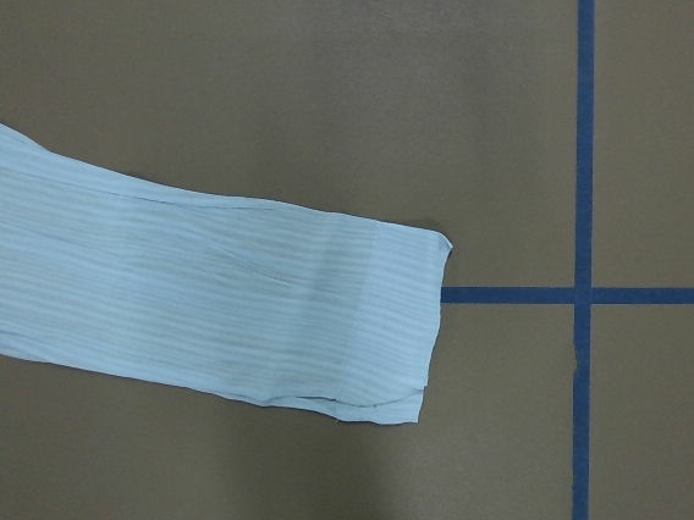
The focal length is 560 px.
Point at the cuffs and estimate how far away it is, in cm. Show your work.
Location: (243, 306)
Edges: (185, 386), (226, 196)
Size in the image = √((226 − 185)² + (386 − 196)²) = 194 px
True size ≈ 11.8 cm
Depth = focal length × true size / size in the image = 560 × 11.8 / 194 = 34.1 cm
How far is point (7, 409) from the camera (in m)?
0.35
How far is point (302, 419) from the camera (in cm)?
34.7
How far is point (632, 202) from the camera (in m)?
0.34
